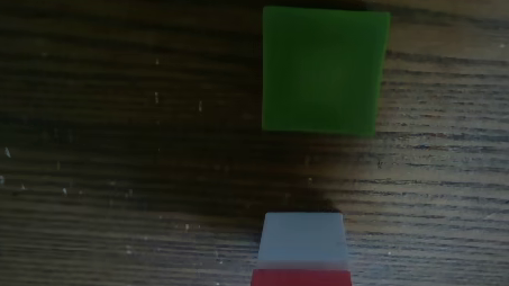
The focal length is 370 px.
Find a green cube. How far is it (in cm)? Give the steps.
Position in the image: (324, 44)
Edges: (320, 131), (326, 10)
Apparent span = √((326 - 320)² + (131 - 10)²) = 121 px
True span ≈ 2.5 cm
Depth = focal length × true span / apparent span = 370 × 2.5 / 121 = 7.6 cm
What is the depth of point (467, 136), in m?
0.110
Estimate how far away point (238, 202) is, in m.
0.121
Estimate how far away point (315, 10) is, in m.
0.073
